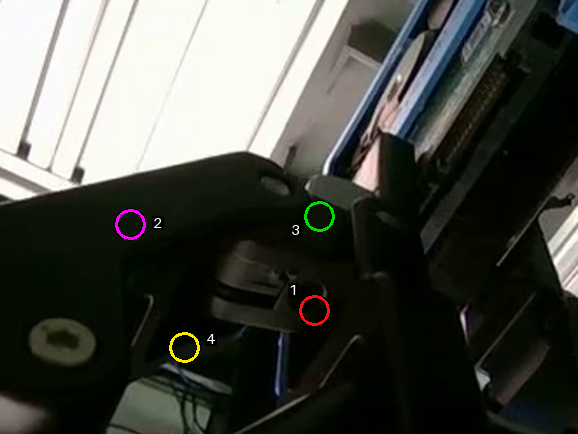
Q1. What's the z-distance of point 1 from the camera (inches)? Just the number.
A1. 4.5

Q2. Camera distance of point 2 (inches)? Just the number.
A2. 3.7

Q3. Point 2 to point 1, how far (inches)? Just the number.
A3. 1.4

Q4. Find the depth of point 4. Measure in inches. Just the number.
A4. 4.0

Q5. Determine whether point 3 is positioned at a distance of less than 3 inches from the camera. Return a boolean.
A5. False

